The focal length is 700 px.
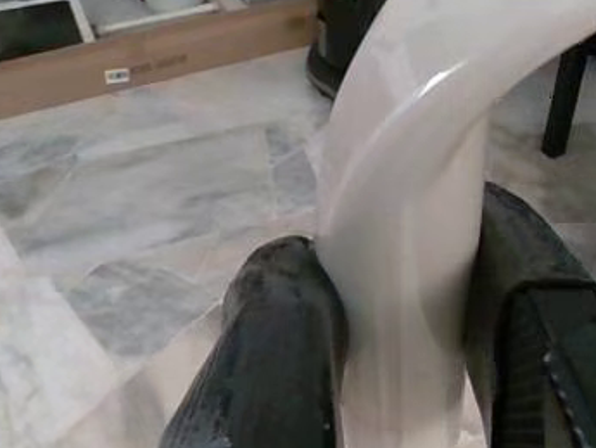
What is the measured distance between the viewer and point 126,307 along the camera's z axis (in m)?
1.127

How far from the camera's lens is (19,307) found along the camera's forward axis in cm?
114.3

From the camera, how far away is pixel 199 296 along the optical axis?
113.3 centimetres

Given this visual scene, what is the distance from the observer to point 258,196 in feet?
4.347

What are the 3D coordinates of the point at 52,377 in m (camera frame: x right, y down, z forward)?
(-0.359, 0.226, 1.026)

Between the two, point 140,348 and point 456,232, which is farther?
point 140,348

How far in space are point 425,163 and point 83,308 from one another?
1.126 metres

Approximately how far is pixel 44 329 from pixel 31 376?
9.2 cm

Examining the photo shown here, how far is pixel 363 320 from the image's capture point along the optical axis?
8.8 cm

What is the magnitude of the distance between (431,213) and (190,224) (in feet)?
3.993

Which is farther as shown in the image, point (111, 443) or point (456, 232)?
point (111, 443)

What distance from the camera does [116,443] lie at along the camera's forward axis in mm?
933

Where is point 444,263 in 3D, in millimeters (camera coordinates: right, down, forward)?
(17, 5, 81)

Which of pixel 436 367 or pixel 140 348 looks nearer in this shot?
pixel 436 367

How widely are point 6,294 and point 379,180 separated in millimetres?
1204

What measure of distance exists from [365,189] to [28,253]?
1.263m

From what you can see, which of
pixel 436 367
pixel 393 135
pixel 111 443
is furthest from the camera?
pixel 111 443

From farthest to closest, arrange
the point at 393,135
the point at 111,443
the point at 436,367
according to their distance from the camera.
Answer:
the point at 111,443
the point at 436,367
the point at 393,135

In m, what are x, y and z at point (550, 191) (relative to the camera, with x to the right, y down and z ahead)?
(0.471, -0.061, 1.292)

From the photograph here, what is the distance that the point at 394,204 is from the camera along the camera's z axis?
2.93 inches

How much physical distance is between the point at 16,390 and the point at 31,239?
0.339 metres

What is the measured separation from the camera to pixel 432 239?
0.078m

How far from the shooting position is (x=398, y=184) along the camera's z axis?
0.239 feet
